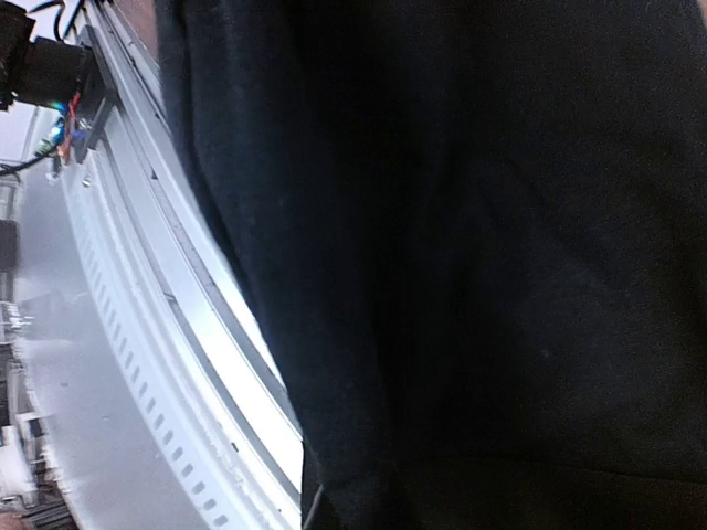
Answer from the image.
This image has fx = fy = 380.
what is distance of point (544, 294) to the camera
8.7 cm
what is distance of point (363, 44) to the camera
11.1 cm
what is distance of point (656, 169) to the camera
7.0 cm
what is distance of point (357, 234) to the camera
10.7 cm
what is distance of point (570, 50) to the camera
7.9 cm
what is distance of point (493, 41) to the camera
9.0 cm
